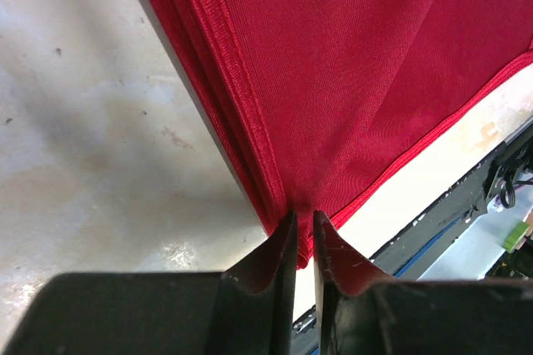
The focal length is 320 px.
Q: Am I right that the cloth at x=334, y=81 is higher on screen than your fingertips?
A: Yes.
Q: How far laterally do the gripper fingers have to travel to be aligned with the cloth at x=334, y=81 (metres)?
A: Probably 0.012 meters right.
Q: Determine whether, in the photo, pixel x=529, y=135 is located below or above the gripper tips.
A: Pixel x=529, y=135 appears above the gripper tips in the photo.
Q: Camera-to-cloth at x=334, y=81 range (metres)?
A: The camera is 0.125 meters from the cloth at x=334, y=81.
